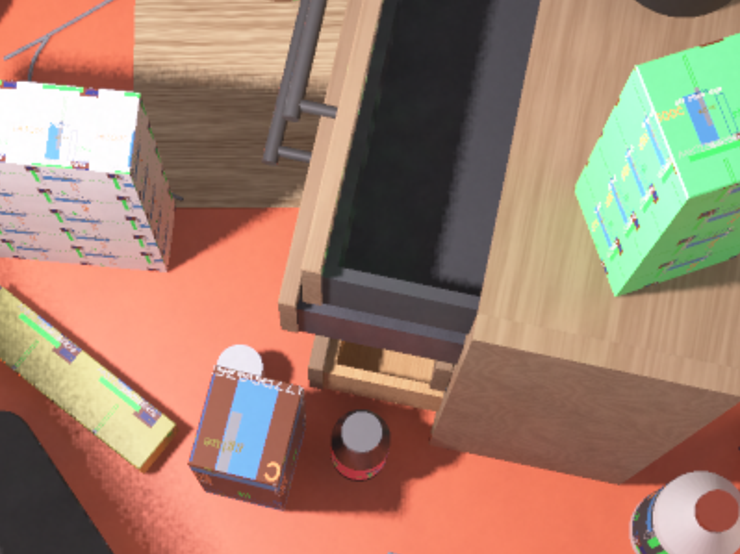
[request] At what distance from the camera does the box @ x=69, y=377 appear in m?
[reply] 1.42
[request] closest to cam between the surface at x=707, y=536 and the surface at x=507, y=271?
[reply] surface at x=507, y=271
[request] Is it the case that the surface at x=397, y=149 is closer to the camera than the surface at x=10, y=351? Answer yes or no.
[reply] Yes.
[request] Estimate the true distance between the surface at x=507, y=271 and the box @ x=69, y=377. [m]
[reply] 0.52
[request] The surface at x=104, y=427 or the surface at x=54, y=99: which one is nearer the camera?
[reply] surface at x=54, y=99
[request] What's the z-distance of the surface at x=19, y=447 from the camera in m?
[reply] 1.43
